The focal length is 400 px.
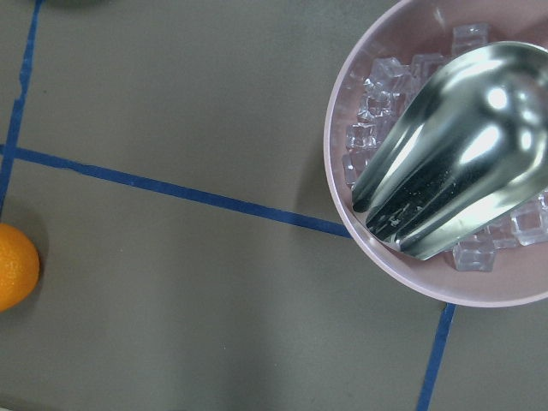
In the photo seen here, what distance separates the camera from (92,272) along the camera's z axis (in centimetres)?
34.9

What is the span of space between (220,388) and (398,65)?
0.303m

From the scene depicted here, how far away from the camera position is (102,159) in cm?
34.3

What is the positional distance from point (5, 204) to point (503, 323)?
1.458ft

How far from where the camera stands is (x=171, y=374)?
35.0 centimetres

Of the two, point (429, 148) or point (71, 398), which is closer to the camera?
point (429, 148)

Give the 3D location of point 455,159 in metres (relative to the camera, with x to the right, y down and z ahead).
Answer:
(0.114, -0.028, 0.250)

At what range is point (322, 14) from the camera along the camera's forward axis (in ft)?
1.081

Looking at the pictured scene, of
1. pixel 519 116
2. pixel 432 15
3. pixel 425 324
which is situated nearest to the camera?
pixel 519 116

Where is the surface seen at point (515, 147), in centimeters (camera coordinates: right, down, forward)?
(14.5, -3.4, 23.9)

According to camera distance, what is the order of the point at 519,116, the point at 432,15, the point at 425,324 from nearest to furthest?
the point at 519,116 → the point at 432,15 → the point at 425,324

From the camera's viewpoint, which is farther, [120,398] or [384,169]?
[120,398]

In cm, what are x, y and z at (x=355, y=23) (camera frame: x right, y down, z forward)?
(6.7, -15.0, 32.9)

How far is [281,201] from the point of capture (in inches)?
13.34

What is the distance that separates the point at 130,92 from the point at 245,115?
101 mm

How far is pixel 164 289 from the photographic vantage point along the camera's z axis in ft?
1.138

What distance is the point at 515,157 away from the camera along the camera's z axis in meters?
0.240

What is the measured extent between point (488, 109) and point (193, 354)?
29.7 centimetres

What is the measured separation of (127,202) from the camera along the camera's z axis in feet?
1.129

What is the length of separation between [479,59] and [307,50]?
0.142 m

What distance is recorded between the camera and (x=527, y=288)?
25.2 centimetres

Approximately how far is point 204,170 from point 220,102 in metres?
0.060

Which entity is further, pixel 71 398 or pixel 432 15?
pixel 71 398
